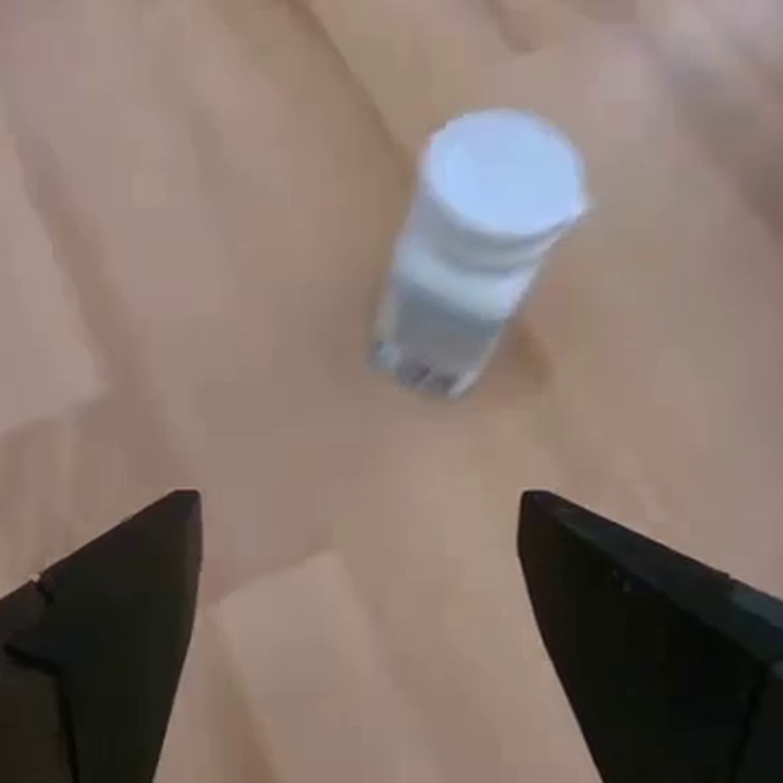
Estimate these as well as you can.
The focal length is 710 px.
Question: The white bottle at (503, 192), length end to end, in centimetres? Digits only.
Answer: 9.0

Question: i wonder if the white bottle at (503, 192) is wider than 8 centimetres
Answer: nope

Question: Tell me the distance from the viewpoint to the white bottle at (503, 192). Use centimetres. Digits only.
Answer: 16.9

